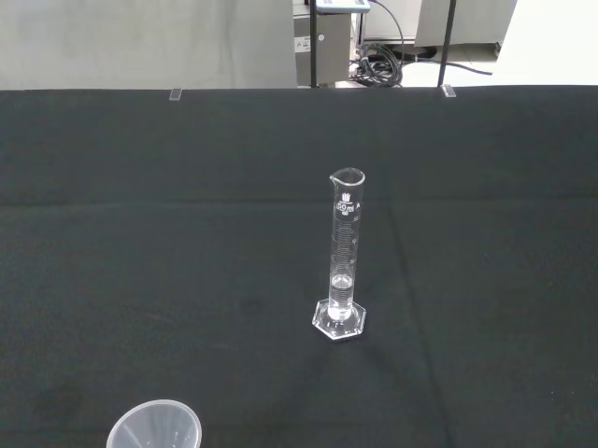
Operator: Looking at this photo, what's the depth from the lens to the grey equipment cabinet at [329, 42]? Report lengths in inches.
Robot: 87.9
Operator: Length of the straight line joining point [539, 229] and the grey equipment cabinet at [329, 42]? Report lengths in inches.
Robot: 64.8
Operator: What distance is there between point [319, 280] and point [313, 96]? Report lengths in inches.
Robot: 18.1
